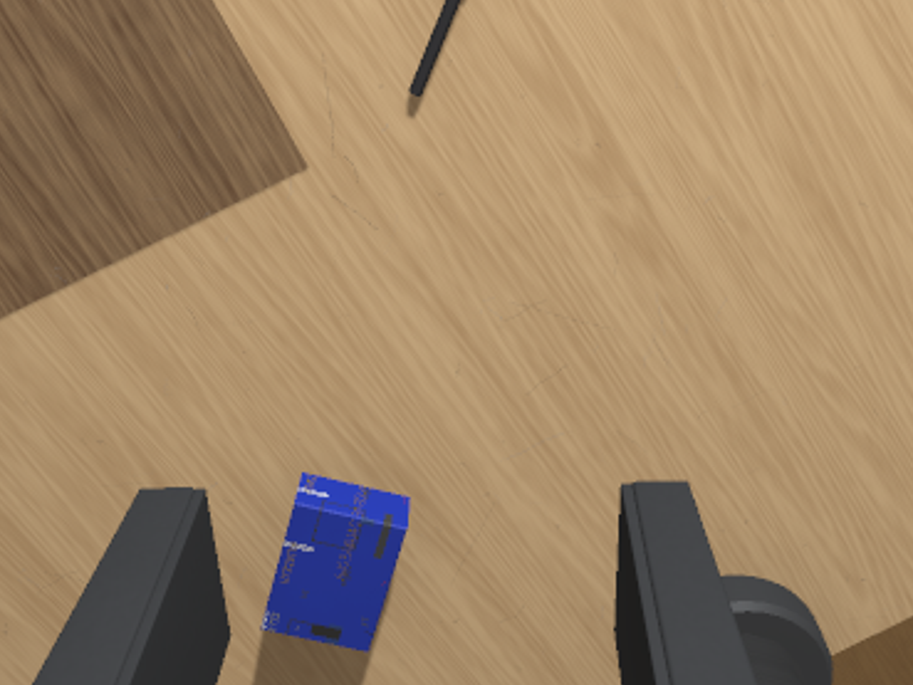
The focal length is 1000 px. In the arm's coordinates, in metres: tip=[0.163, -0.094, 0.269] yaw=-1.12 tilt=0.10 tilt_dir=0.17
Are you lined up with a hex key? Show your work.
Hex key: pixel (444, 16)
Spot straight below the gripper: (450, 73)
Gap right in the picture ≈ -0.001 m
Gap up in the picture ≈ 0.023 m
Picture right, in the arm's axes = (cos(yaw), sin(yaw)) = (cos(-1.12), sin(-1.12)) = (0.436, -0.900)
Picture up, in the arm's axes = (-sin(yaw), cos(yaw)) = (0.900, 0.436)
Move = gap right × picture right + gap up × picture up = -0.001 × (0.436, -0.900) + 0.023 × (0.900, 0.436) = (0.020, 0.011) m
Goal = tip + move = (0.163, -0.094) + (0.020, 0.011) = (0.183, -0.083) m
Length of the move = √(0.020² + 0.011²) = 0.023 m
Lined up (within 0.02 m)? 0.023 ≥ 0.02, so no
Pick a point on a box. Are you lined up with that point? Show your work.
Box: pixel (337, 562)
Spot straight below the gripper: (450, 73)
Gap right in the picture ≈ -0.054 m
Gap up in the picture ≈ -0.205 m
Picture right, in the arm's axes = (cos(yaw), sin(yaw)) = (cos(-1.12), sin(-1.12)) = (0.436, -0.900)
Picture up, in the arm's axes = (-sin(yaw), cos(yaw)) = (0.900, 0.436)
Move = gap right × picture right + gap up × picture up = -0.054 × (0.436, -0.900) + (-0.205) × (0.900, 0.436) = (-0.208, -0.041) m
Goal = tip + move = (0.163, -0.094) + (-0.208, -0.041) = (-0.045, -0.135) m
Length of the move = √((-0.208)² + (-0.041)²) = 0.212 m
Lined up (within 0.02 m)? 0.212 ≥ 0.02, so no
